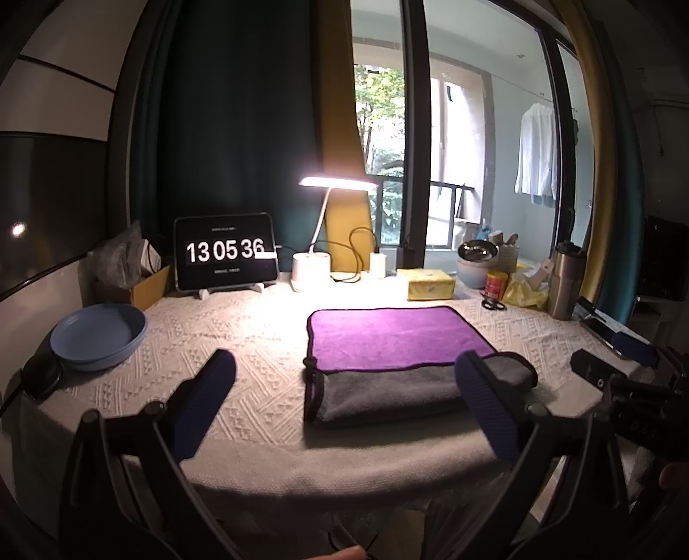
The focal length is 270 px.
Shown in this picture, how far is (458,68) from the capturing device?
1.761m

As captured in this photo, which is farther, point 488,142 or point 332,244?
point 488,142

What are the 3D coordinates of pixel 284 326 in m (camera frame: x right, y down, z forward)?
(-0.102, 0.084, 0.448)

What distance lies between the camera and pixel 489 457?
0.188 m

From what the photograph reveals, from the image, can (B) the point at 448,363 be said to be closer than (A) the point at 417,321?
Yes

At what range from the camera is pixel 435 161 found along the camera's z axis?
2.808 metres

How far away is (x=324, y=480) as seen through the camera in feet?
0.587

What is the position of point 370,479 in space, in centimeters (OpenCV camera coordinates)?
(2.4, 17.4, 18.0)

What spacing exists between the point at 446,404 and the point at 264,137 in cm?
65.4

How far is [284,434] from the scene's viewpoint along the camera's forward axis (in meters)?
0.228

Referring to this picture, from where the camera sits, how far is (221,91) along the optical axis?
0.488 metres

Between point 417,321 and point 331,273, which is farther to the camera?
point 331,273

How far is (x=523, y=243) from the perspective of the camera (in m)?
2.273

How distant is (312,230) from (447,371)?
1.539 feet

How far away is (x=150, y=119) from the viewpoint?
0.439 m

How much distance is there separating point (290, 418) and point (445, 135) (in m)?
3.270

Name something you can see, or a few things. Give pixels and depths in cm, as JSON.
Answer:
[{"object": "bench", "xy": [241, 345], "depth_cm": 37.8}]

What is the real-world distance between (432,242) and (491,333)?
234.8cm
